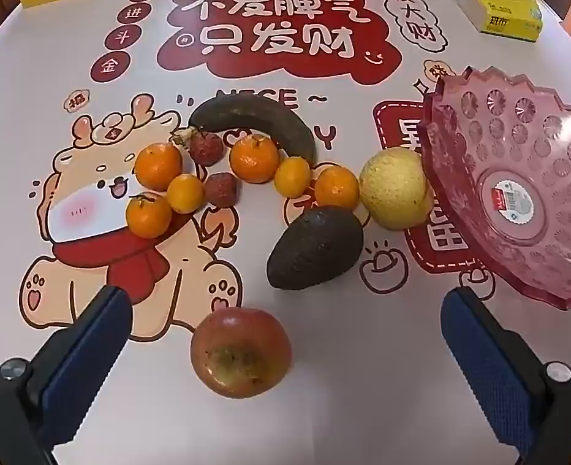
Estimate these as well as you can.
- Quick one: how much further out is point 396,123 than point 310,392, in cm?
- 12.3 centimetres
- What distance is point 332,140 from the camera at, in cm?
- 37.8 centimetres
- Does the camera see point 381,143 at a greater distance than point 35,287? (yes/no)
- yes
- Tell me the distance from the viewpoint to point 296,19. Answer in cm.
- 47.6 centimetres
- Could you estimate how far point 91,124 is from the camera, in cm?
- 37.4 centimetres
